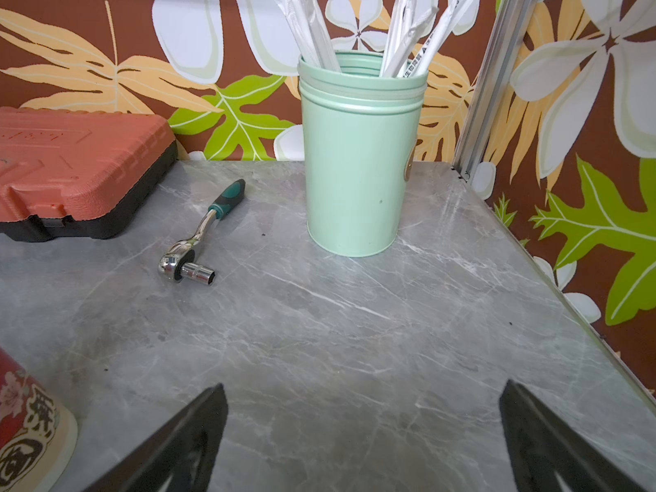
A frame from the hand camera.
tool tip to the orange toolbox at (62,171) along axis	19 cm
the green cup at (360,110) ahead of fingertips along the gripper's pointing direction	16 cm
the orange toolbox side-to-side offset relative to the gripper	27 cm to the left
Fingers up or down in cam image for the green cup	up
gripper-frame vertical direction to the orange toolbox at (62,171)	up
